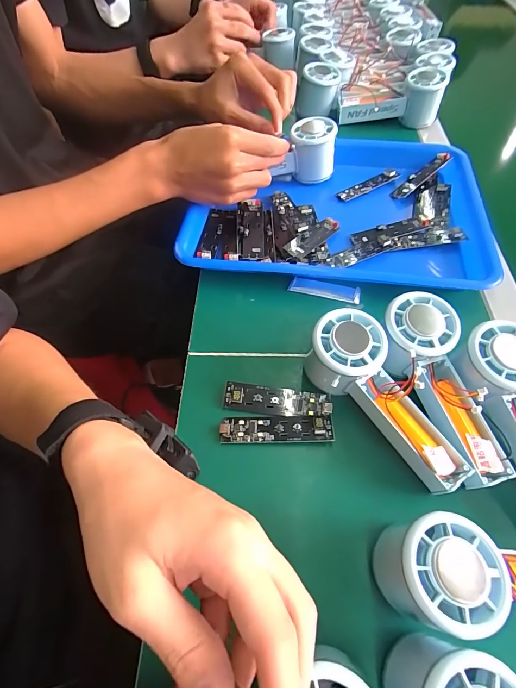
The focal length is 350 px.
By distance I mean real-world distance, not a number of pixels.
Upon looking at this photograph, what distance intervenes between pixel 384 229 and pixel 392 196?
0.07 meters

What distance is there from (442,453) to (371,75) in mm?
541

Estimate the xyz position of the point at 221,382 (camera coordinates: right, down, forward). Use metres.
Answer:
(-0.033, 0.035, 0.323)

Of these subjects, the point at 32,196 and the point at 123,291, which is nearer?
the point at 32,196

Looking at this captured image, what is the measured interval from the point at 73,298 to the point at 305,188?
1.078 feet

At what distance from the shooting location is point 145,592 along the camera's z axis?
150 mm

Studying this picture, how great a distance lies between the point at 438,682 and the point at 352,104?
628 millimetres

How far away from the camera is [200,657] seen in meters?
0.14

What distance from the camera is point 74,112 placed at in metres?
0.52

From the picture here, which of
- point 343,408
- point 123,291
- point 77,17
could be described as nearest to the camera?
point 343,408

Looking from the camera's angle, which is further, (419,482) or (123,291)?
(123,291)

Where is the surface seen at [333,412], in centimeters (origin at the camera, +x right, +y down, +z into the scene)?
(6.5, 5.9, 30.2)

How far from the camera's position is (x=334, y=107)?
21.36 inches

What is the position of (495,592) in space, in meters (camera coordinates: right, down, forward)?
(0.127, 0.133, 0.189)

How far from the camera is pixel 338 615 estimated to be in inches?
8.84

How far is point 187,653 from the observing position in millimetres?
144

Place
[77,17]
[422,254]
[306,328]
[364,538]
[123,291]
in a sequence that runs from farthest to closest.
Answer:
[77,17], [123,291], [422,254], [306,328], [364,538]

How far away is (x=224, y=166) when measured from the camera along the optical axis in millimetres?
358

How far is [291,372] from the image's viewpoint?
1.070ft

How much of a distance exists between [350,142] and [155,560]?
511 millimetres

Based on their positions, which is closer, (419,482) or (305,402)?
(419,482)

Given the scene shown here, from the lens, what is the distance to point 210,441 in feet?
0.95

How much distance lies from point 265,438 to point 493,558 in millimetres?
160
